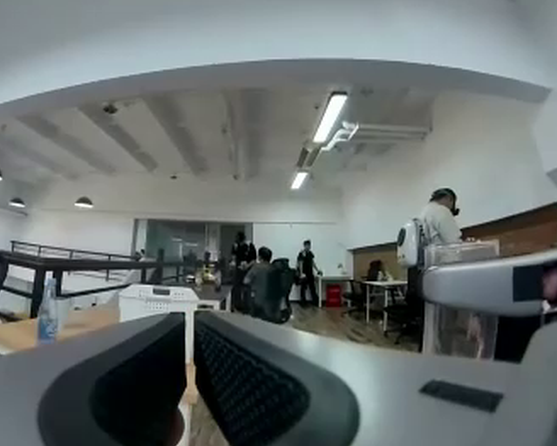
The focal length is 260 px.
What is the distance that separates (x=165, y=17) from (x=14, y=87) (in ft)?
4.474

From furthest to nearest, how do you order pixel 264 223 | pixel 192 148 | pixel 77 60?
pixel 264 223 → pixel 192 148 → pixel 77 60

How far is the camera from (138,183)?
5.870m

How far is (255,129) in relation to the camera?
4685mm

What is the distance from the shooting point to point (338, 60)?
51.91 inches

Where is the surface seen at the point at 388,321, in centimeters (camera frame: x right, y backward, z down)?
(192.3, -450.8, 167.2)

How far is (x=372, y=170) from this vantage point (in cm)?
562.3

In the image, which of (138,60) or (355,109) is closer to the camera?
(138,60)

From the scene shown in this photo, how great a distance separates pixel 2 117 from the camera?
48.21 inches

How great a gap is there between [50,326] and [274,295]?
2.721 meters

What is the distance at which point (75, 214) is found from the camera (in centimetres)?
526.8

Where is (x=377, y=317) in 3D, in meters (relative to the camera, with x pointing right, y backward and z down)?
(1.996, -5.185, 1.848)

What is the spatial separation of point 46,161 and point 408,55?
7314 mm

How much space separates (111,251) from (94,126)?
9.991 ft

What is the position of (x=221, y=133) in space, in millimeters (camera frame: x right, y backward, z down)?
(-1098, -4985, -1849)

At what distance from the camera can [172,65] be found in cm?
122.0

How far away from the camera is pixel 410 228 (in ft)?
8.816

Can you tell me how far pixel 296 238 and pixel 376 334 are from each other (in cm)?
295.4

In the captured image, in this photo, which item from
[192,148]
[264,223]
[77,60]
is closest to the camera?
[77,60]

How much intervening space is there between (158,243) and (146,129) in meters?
2.776

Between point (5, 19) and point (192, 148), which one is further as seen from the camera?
point (192, 148)

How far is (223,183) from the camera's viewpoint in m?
6.322

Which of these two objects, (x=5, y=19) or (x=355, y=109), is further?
(x=355, y=109)
